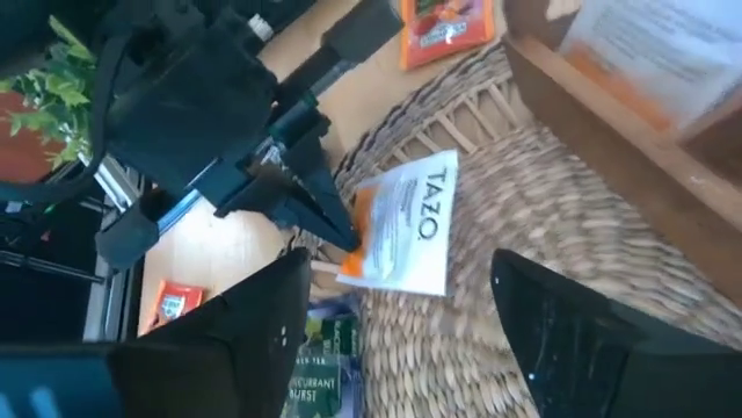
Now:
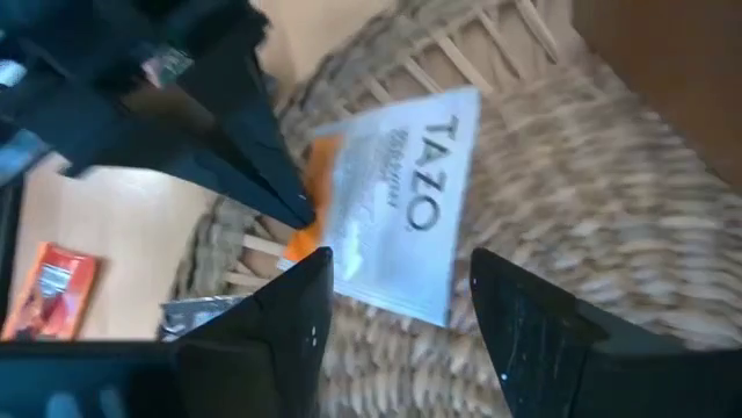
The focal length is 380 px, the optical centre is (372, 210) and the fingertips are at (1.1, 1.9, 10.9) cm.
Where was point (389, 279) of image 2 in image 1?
[408, 275]
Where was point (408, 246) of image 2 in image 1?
[420, 250]
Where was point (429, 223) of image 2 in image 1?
[432, 234]
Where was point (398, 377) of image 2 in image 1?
[420, 345]
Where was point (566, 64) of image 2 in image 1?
[522, 128]
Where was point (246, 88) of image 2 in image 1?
[317, 160]
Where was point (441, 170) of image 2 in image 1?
[437, 201]
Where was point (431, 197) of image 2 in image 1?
[433, 218]
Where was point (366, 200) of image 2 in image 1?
[393, 224]
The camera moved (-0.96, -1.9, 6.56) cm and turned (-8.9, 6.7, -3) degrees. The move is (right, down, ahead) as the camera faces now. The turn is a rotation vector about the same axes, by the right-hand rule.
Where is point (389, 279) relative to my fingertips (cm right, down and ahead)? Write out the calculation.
Match in image 1: (408, 275)
Lens distortion: small
Without the rotation = (408, 275) rotated by (8.9, -6.7, 3) degrees = (361, 216)
Shift in y = 216 - 279 = -63 px
Pixels from centre = 216 - 210 = 6 px
Depth = (focal length * move down - pixels from centre * move ahead) / shift = (380 * (-1.9) - 6 * 6.56) / (-63) = (-722 - 39.36) / (-63) = -761.36 / (-63) = 12.1 cm
Right of the camera = (x - centre x) * depth / focal length = (389 - 372) * 12.1 / 380 = 0.5 cm
Down from the camera = (y - centre y) * depth / focal length = (279 - 210) * 12.1 / 380 = 2.2 cm
From the fingertips = (right, down, depth) - fingertips = (0.5, 2.2, 12.1) - (1.1, 1.9, 10.9) = (-0.6, 0.3, 1.2) cm
If I closed now, would that point be between the fingertips? maybe
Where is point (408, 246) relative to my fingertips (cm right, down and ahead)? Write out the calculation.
Match in image 1: (420, 250)
Lens distortion: small
Without the rotation = (420, 250) rotated by (8.9, -6.7, 3) degrees = (375, 192)
Shift in y = 192 - 246 = -54 px
Pixels from centre = 192 - 210 = -18 px
Depth = (focal length * move down - pixels from centre * move ahead) / shift = (380 * (-1.9) - (-18) * 6.56) / (-54) = (-722 - (-118.08)) / (-54) = -603.92 / (-54) = 11.2 cm
Right of the camera = (x - centre x) * depth / focal length = (408 - 372) * 11.2 / 380 = 1.1 cm
Down from the camera = (y - centre y) * depth / focal length = (246 - 210) * 11.2 / 380 = 1.1 cm
From the fingertips = (right, down, depth) - fingertips = (1.1, 1.1, 11.2) - (1.1, 1.9, 10.9) = (0.0, -0.8, 0.3) cm
If I closed now, would that point be between the fingertips? maybe
